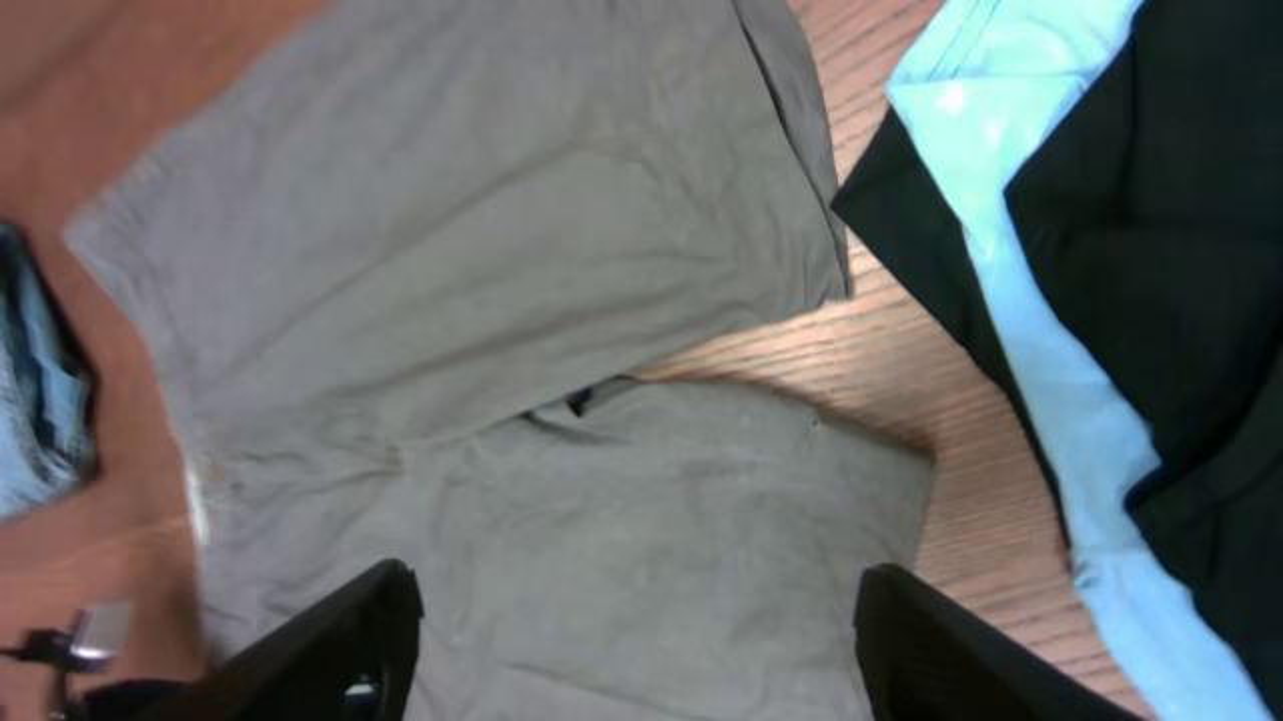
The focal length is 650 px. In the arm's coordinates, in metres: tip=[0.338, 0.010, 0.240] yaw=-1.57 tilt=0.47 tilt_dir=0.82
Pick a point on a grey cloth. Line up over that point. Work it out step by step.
Grey cloth: pixel (488, 201)
Going straight down, the gripper lands at: (811, 375)
Gap right in the picture ≈ -0.190 m
Gap up in the picture ≈ 0.094 m
Picture right, in the arm's axes = (cos(yaw), sin(yaw)) = (cos(-1.57), sin(-1.57)) = (0.001, -1.000)
Picture up, in the arm's axes = (-sin(yaw), cos(yaw)) = (1.000, 0.001)
Move = gap right * picture right + gap up * picture up = -0.190 * (0.001, -1.000) + 0.094 * (1.000, 0.001) = (0.094, 0.190) m
New position = tip + move = (0.338, 0.010) + (0.094, 0.190) = (0.432, 0.200) m
Distance to move = sqrt(0.094^2 + 0.190^2) = 0.212 m
Lined up before the move (within 0.02 m)? 0.212 >= 0.02, so no
